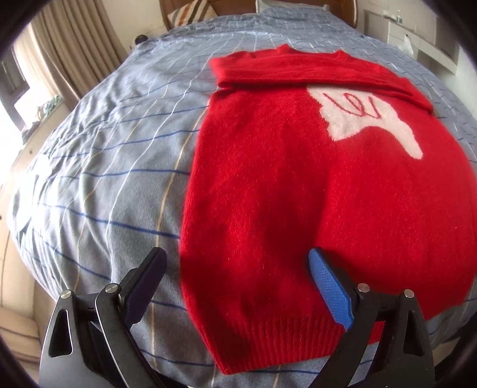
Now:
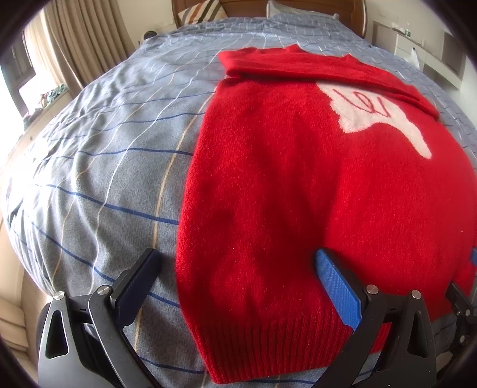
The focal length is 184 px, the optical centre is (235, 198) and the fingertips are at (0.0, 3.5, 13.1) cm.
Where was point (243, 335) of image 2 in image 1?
[243, 333]
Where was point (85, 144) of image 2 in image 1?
[88, 164]
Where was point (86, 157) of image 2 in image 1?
[91, 179]
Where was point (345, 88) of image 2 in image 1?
[335, 90]
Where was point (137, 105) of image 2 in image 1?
[134, 122]
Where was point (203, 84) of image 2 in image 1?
[196, 97]
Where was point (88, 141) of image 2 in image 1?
[91, 162]
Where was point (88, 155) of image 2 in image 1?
[92, 176]
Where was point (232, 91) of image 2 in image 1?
[224, 105]
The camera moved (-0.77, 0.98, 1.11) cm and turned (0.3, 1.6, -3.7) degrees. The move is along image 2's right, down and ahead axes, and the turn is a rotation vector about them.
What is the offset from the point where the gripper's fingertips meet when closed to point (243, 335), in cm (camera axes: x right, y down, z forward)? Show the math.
In image 1: (243, 333)
Lens distortion: too large to triangulate
Estimated depth ≈ 7.4 cm
Right of the camera ≈ 0.4 cm
Down from the camera ≈ 7.0 cm
From the fingertips = (right, down, depth) - fingertips = (0.4, 7.0, 7.4) - (0.0, 3.5, 13.1) = (0.4, 3.5, -5.7) cm
Is that point where the fingertips would close? no
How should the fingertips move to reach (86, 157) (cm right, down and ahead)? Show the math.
In image 1: (91, 179)
Lens distortion: too large to triangulate
Estimated depth ≈ 14.5 cm
Right of the camera ≈ -16.0 cm
Down from the camera ≈ -4.3 cm
From the fingertips = (right, down, depth) - fingertips = (-16.0, -4.3, 14.5) - (0.0, 3.5, 13.1) = (-16.0, -7.8, 1.4) cm
Is that point where the fingertips would close? no
